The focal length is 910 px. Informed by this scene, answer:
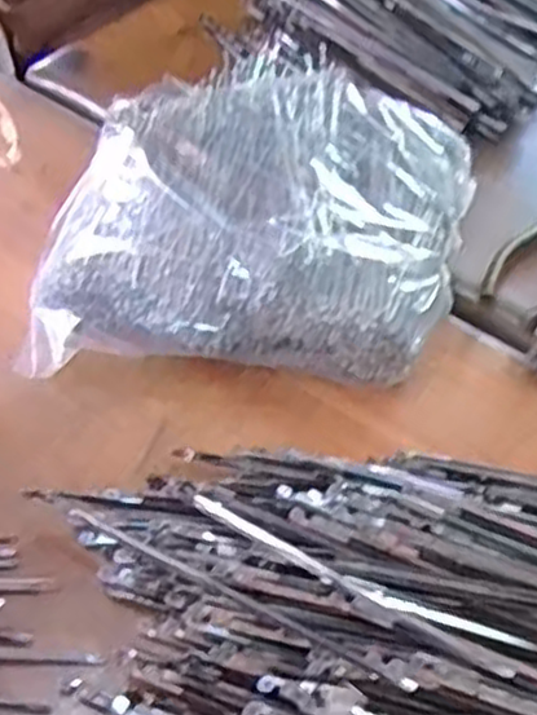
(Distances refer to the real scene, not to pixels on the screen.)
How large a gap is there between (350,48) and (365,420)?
1.038 ft

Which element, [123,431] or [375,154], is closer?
[123,431]

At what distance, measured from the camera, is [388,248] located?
1.588 ft

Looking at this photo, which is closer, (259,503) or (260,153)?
(259,503)

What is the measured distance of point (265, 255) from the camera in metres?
0.483

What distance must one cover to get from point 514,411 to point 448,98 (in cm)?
25.2

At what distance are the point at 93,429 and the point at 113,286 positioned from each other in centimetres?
7.8

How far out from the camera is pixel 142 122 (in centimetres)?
57.8

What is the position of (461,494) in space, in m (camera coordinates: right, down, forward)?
(0.091, 0.065, 0.429)

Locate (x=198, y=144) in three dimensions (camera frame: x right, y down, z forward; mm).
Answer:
(-42, -126, 556)

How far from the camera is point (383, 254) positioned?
48.4cm

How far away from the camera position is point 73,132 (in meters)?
0.648

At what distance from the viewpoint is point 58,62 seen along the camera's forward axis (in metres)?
0.704

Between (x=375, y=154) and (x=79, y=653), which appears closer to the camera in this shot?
(x=79, y=653)

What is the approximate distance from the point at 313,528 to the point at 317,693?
75 mm

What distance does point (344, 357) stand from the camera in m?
0.490

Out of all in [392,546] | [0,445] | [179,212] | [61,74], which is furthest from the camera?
[61,74]

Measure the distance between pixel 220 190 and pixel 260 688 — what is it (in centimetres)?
28.4

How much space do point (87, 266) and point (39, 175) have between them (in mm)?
158

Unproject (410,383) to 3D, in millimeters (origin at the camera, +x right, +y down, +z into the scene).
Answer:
(78, 15, 505)

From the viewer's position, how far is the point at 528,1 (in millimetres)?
751

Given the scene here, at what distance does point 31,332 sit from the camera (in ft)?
1.596

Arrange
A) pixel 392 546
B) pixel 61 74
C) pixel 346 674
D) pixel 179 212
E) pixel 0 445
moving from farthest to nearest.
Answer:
1. pixel 61 74
2. pixel 179 212
3. pixel 0 445
4. pixel 392 546
5. pixel 346 674
